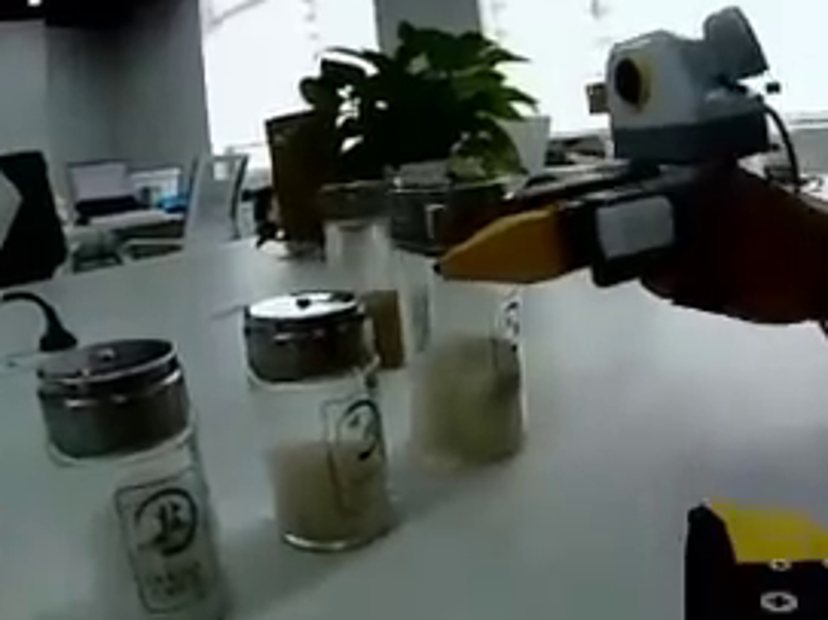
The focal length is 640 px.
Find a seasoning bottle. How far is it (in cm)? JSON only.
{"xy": [310, 361], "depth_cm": 20.7}
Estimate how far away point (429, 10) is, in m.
2.883
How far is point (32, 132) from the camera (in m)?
4.701
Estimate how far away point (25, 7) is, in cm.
472.5
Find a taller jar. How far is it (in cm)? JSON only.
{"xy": [465, 361], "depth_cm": 26.1}
